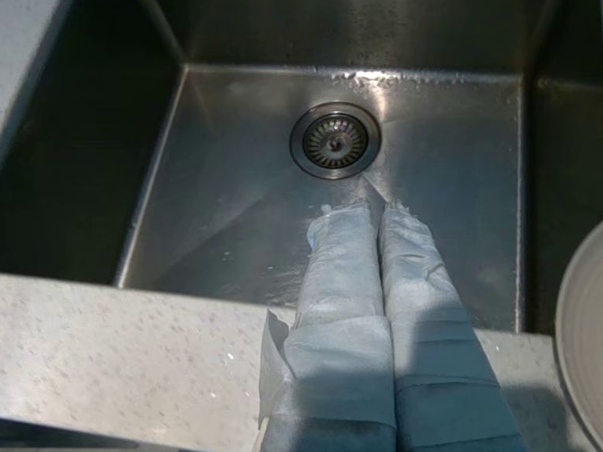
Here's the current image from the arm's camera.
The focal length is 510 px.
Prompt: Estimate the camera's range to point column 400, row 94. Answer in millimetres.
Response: It's roughly 679 mm from the lens.

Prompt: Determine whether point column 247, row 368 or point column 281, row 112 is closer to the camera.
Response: Closer: point column 247, row 368

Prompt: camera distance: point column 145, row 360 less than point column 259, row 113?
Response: Yes.

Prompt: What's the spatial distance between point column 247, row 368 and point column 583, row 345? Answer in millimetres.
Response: I get 205 mm.

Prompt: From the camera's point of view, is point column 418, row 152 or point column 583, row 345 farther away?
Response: Point column 418, row 152, by depth.

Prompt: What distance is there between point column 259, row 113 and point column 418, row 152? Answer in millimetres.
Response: They're about 227 mm apart.

